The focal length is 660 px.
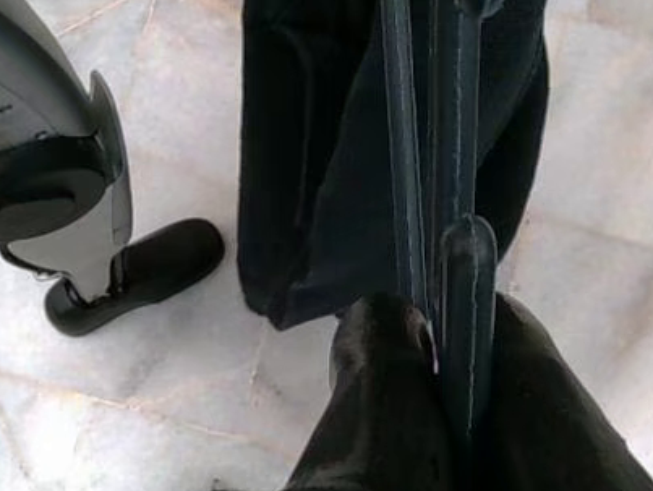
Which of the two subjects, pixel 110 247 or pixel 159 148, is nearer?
pixel 110 247

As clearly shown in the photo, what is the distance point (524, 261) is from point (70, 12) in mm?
582

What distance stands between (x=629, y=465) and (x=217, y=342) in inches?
24.26

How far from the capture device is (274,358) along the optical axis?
653 millimetres

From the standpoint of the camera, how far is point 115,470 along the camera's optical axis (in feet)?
2.031

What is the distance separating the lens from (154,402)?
2.093ft

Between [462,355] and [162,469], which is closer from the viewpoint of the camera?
[462,355]

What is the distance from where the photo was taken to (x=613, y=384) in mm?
668

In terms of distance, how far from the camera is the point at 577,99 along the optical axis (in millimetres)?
756

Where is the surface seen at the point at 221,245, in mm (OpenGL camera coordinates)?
(-109, -1, -674)

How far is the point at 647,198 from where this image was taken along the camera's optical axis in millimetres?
724

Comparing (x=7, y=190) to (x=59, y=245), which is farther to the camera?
(x=59, y=245)

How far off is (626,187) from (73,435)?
25.22 inches

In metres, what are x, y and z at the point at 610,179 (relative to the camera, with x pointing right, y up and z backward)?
(0.319, 0.074, -0.729)

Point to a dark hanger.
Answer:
(452,123)

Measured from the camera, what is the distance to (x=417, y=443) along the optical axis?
6.1 centimetres

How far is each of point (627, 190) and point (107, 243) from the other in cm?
56.2

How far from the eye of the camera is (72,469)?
2.030 ft
